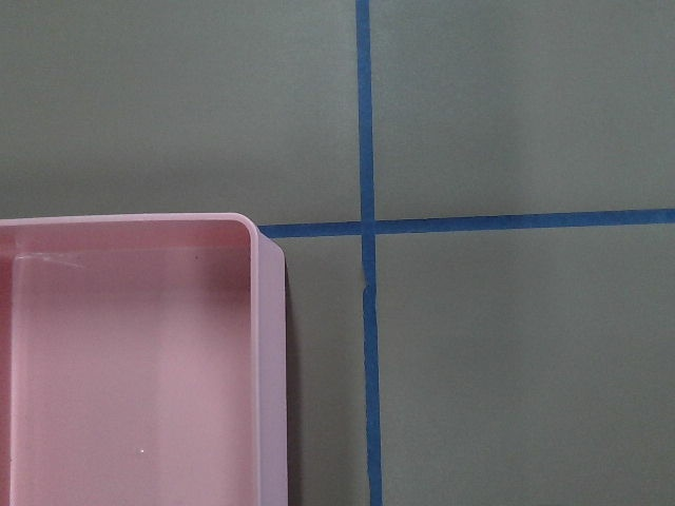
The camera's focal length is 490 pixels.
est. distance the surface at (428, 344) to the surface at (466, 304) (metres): 0.040
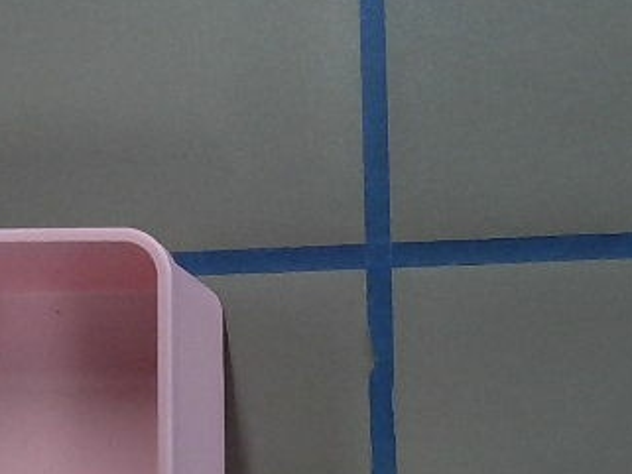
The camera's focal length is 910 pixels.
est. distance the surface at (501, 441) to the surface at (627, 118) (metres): 0.136
